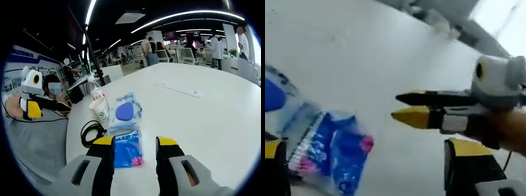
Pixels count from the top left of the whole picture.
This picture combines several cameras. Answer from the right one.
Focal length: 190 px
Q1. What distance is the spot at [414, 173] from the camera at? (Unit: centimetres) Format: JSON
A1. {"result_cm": 35.3}

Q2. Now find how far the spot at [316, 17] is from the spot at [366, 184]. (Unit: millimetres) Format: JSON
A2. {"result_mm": 516}

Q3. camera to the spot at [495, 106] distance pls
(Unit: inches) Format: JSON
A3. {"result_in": 9.7}

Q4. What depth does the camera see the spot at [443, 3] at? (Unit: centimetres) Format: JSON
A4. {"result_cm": 241.0}

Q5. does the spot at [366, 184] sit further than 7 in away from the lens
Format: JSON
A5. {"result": true}

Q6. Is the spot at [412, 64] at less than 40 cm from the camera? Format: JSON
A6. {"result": false}

